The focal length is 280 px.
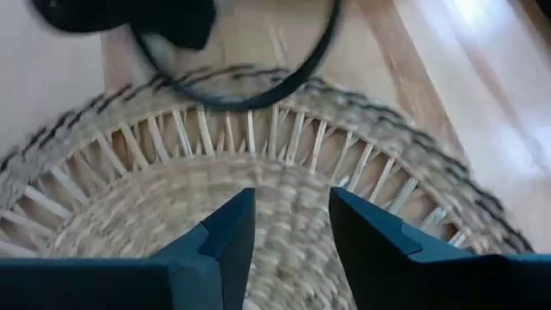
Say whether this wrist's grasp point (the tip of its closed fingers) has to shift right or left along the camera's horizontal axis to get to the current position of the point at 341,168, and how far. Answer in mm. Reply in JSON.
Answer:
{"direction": "right", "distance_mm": 31}

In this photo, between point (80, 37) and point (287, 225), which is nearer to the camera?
point (287, 225)

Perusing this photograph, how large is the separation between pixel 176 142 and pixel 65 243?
9.0 centimetres

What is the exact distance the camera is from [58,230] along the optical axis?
171 mm

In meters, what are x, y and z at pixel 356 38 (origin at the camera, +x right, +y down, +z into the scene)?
(0.061, -0.088, 0.209)

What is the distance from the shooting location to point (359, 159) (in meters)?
0.178

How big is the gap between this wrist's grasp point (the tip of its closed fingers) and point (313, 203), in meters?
0.064

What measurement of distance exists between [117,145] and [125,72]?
0.061m

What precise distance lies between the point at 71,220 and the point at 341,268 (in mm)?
167

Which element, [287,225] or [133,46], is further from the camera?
[133,46]

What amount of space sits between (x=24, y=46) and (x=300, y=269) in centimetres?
26.8

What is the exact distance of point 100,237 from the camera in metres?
0.171

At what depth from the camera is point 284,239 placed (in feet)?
0.545

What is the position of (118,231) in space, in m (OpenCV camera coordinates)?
(-0.096, 0.046, 0.170)

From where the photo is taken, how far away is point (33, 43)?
0.724 feet

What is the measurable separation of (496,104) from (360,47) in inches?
3.97

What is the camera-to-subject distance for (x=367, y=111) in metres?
0.191

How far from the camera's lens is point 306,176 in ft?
0.575

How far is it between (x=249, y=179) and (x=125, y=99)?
4.37 inches

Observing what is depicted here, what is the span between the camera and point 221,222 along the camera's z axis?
0.075 meters

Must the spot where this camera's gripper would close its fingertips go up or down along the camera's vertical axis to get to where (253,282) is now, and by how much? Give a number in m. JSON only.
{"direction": "down", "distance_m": 0.054}

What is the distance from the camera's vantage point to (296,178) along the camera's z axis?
175 millimetres

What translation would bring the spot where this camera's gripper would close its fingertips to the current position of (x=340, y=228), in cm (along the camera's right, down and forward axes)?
(1.1, 0.6, -1.6)

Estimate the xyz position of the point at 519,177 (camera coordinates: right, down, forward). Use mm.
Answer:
(155, 14, 176)
